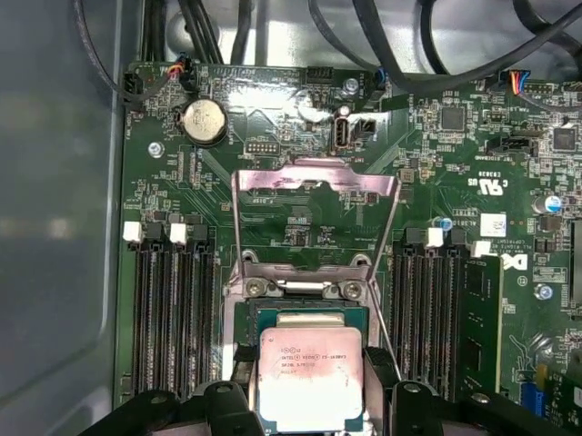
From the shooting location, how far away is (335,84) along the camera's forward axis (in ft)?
0.589

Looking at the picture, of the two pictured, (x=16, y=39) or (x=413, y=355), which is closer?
(x=16, y=39)

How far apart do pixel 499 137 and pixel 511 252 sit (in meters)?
0.057

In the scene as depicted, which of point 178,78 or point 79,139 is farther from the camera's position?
point 178,78

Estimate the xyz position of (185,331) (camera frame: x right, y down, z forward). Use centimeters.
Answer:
(-5.1, 5.2, 17.4)

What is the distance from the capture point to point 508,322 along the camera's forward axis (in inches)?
7.07

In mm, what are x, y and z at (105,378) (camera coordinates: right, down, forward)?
(-88, 74, 170)

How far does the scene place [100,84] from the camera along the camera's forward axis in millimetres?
156

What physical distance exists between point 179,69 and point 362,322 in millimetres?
137

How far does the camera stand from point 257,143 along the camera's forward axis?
178 mm

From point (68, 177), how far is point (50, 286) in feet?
0.135

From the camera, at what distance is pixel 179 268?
173 millimetres

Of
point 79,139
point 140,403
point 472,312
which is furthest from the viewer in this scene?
point 472,312

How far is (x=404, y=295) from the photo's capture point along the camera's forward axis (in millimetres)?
176

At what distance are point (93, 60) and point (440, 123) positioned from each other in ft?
0.522

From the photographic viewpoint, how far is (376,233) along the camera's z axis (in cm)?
17.9

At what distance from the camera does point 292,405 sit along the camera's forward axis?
0.146 meters

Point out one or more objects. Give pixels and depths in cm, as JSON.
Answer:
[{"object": "cpu", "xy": [311, 376], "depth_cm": 14.8}]
